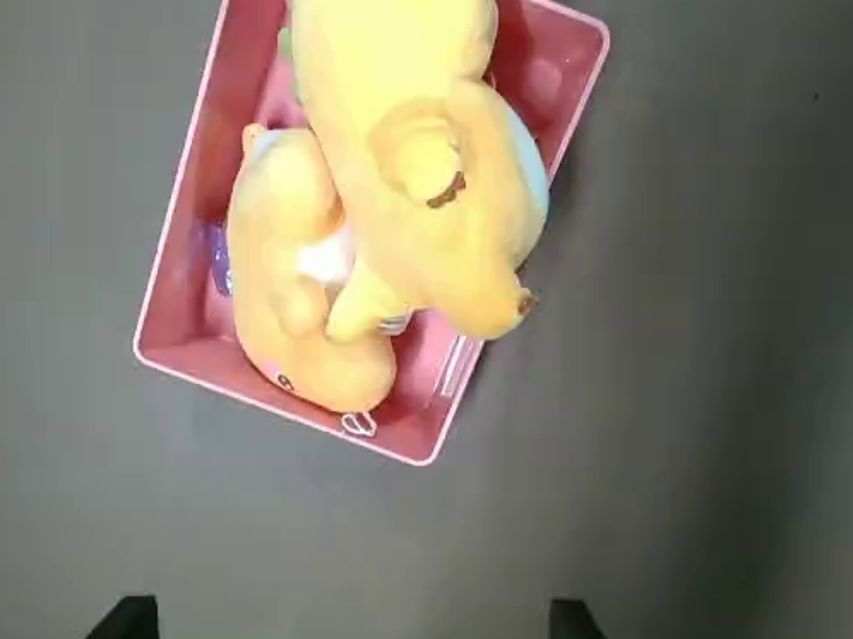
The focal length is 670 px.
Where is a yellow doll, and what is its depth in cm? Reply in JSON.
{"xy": [285, 221], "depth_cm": 42.4}
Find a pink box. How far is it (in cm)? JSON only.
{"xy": [552, 48], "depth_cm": 45.8}
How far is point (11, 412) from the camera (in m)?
0.615
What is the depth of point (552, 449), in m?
0.591
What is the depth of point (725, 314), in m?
0.547
